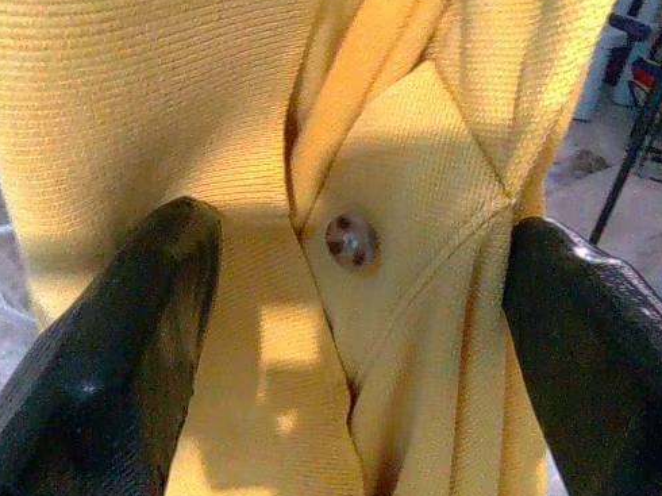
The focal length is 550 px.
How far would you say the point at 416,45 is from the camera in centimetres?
9.8

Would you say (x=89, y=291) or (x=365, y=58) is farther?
(x=365, y=58)

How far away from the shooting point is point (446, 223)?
0.297ft

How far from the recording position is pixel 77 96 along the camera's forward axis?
7.0cm

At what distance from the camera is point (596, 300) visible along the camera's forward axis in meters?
0.072

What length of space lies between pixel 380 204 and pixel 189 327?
0.138ft

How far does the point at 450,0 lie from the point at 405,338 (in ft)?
0.197

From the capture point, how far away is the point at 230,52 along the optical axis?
8.5cm

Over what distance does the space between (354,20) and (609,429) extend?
0.253 feet

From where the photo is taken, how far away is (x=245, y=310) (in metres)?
0.110

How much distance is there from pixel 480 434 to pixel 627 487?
38 mm

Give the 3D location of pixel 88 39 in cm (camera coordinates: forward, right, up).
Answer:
(6.6, -3.0, 2.6)

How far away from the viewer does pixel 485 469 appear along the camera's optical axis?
10.4 centimetres

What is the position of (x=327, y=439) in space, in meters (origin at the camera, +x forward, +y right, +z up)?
(0.116, -0.001, -0.040)

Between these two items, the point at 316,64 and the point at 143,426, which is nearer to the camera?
the point at 143,426

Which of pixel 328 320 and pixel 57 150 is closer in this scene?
pixel 57 150

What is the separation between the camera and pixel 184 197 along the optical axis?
95 mm

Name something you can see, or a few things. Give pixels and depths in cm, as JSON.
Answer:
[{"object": "brown button", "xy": [350, 239], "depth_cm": 10.7}]
